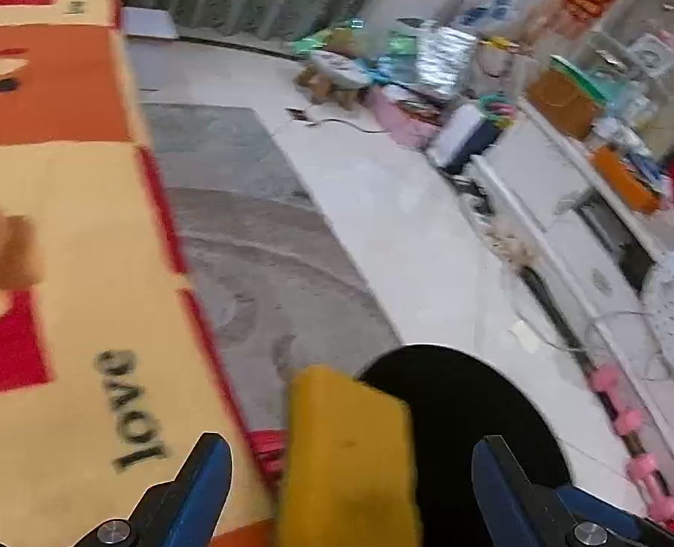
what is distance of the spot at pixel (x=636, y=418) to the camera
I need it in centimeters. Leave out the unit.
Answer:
117.8
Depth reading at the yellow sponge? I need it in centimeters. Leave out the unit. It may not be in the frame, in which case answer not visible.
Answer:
17.9
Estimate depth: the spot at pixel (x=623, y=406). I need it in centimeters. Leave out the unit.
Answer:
123.0
